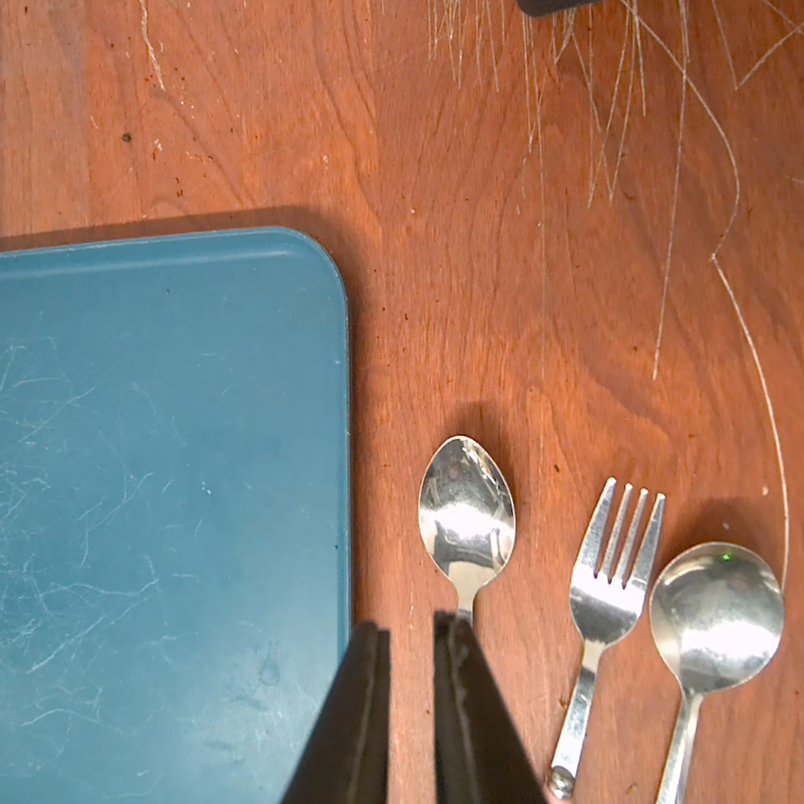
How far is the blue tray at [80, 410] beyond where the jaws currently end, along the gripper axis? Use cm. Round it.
15 centimetres forward.
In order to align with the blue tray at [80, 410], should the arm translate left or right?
That's left.
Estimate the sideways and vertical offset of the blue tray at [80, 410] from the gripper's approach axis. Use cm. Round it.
Move the gripper 16 centimetres left and 6 centimetres down.
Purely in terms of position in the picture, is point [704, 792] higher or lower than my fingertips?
Point [704, 792] is lower in the picture.
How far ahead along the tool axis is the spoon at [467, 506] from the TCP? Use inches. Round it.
Something like 3 inches.
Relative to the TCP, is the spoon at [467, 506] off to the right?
yep
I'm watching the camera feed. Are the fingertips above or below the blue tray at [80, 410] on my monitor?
The fingertips appear below the blue tray at [80, 410] in the photo.
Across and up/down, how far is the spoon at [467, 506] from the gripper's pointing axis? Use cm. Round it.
In the gripper's frame, pointing the fingers straight at the spoon at [467, 506] calls for a shift of 1 centimetre right and 5 centimetres down.
